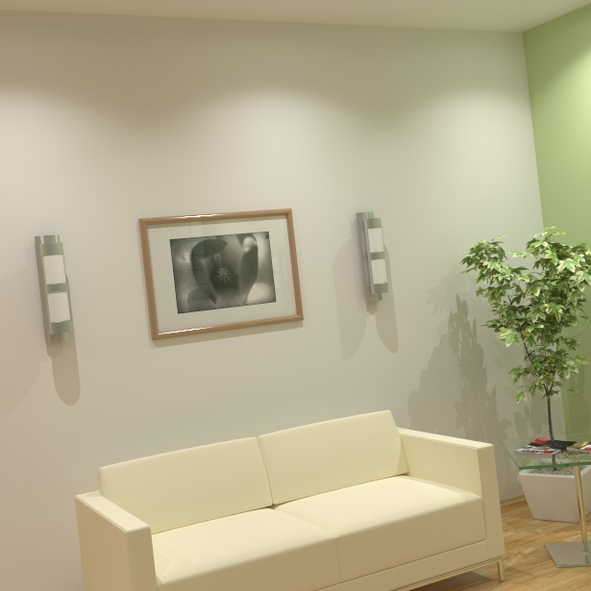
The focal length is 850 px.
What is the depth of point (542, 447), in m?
4.881
